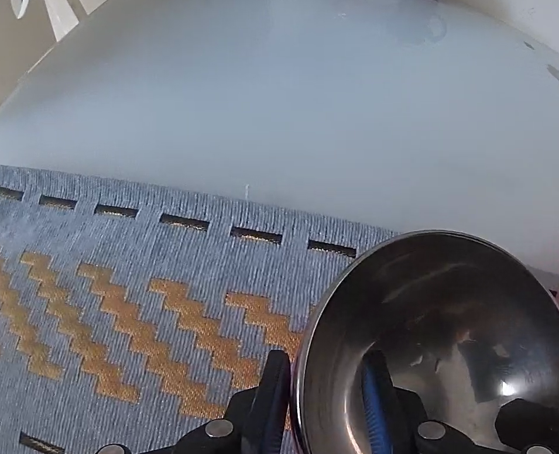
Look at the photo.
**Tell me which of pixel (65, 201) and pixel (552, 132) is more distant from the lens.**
pixel (552, 132)

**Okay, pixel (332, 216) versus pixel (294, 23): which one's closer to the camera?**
pixel (332, 216)

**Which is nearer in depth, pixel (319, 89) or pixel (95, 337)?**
pixel (95, 337)

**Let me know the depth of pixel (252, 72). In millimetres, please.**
263 mm

